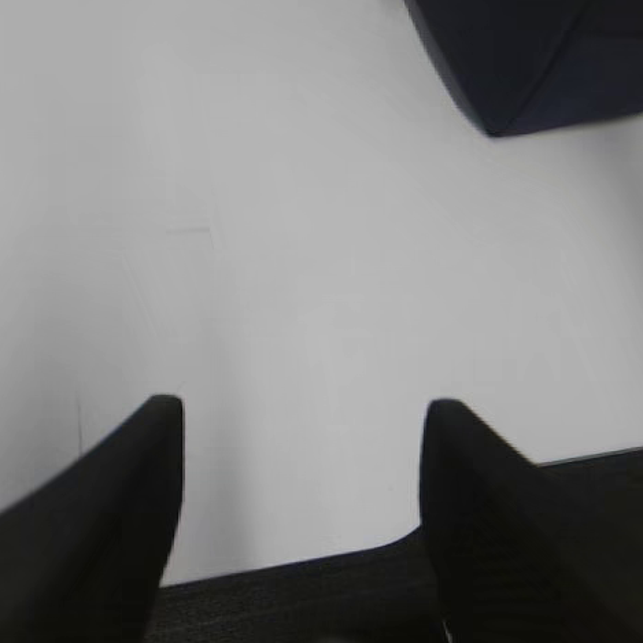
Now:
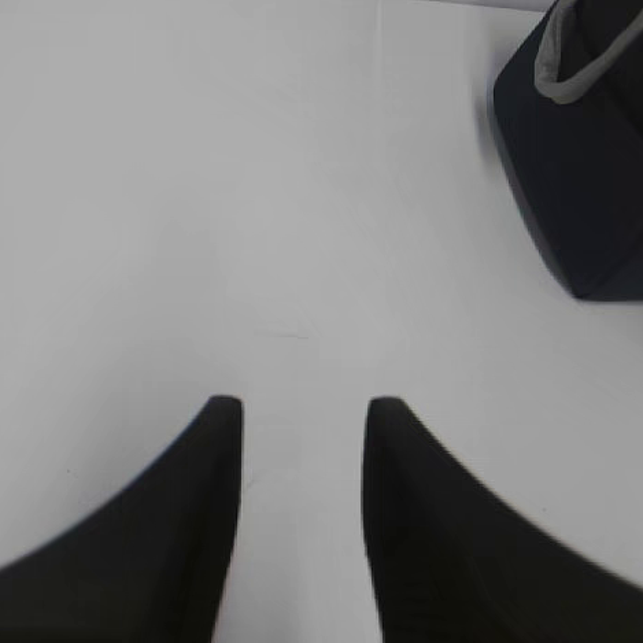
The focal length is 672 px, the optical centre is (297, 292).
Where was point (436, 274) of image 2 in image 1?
[342, 134]
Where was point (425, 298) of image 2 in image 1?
[333, 163]
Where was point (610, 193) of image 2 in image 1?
[516, 16]
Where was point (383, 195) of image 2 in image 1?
[272, 47]
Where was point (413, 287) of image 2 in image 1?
[319, 152]
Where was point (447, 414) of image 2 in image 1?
[371, 287]
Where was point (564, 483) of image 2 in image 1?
[491, 335]
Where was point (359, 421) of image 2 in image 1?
[282, 311]
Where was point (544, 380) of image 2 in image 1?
[464, 232]
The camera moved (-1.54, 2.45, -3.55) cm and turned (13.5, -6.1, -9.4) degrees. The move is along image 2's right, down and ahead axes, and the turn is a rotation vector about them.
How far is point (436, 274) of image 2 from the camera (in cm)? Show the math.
In image 1: (342, 134)
Lens distortion: small
With the camera's turn undone = (342, 134) rotated by (-13.5, 6.1, 9.4) degrees = (425, 309)
Parallax in y = 309 − 274 = 35 px
Pixels from centre = 309 − 292 = 17 px
Depth = (focal length × move down − pixels from centre × move ahead) / parallax = (672 × 2.45 − 17 × (-3.55)) / 35 = (1646.4 − (-60.35)) / 35 = 1706.75 / 35 = 48.8 cm
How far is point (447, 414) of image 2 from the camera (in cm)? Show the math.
In image 1: (371, 287)
Lens distortion: small
With the camera's turn undone = (371, 287) rotated by (-13.5, 6.1, 9.4) degrees = (434, 468)
Parallax in y = 468 − 414 = 54 px
Pixels from centre = 468 − 292 = 176 px
Depth = (focal length × move down − pixels from centre × move ahead) / parallax = (672 × 2.45 − 176 × (-3.55)) / 54 = (1646.4 − (-624.8)) / 54 = 2271.2 / 54 = 42.1 cm
